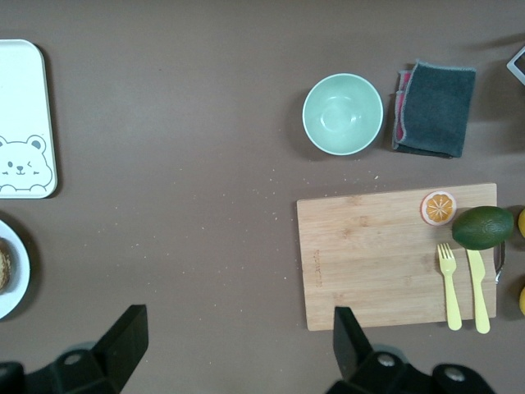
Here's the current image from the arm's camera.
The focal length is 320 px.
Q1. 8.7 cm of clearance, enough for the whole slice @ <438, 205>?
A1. yes

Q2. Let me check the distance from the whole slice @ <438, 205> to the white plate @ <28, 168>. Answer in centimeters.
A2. approx. 71.7 cm

